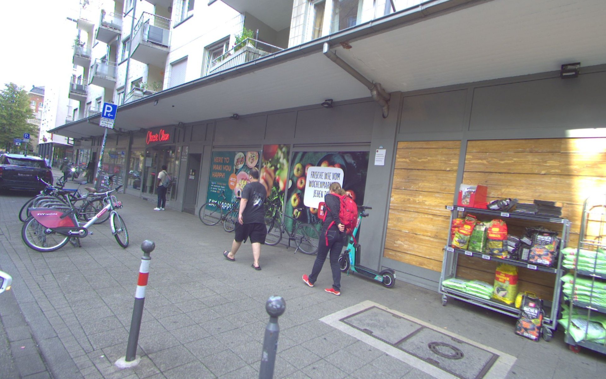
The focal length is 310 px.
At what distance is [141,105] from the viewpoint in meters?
10.7

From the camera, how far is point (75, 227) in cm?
546

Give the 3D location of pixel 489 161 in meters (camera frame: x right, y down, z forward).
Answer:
(2.87, -0.55, 4.83)

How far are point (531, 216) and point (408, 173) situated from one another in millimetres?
2104

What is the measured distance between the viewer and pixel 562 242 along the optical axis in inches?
144

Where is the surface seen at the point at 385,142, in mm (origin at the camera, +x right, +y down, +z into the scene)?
(1557, -1020, 5967)

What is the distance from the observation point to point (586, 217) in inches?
133

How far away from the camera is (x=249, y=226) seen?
17.7 feet

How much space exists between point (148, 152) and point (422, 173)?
647 inches

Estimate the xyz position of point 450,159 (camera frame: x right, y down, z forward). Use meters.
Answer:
(2.45, -0.62, 5.22)

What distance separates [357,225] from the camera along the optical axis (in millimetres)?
4502

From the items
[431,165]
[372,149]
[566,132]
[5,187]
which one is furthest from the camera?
[5,187]

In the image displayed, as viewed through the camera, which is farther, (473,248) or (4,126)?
(4,126)

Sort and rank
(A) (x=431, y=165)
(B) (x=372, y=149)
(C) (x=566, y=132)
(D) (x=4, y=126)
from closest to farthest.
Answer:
(C) (x=566, y=132), (A) (x=431, y=165), (B) (x=372, y=149), (D) (x=4, y=126)

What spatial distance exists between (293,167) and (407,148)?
3.01 m

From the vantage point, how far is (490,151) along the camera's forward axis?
4.85m

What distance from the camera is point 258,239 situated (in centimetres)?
545

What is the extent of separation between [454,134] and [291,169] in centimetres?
389

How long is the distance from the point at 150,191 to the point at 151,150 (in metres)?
3.32

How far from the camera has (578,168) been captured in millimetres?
4127

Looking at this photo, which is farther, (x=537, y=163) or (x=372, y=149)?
(x=372, y=149)

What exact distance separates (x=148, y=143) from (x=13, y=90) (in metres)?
54.8
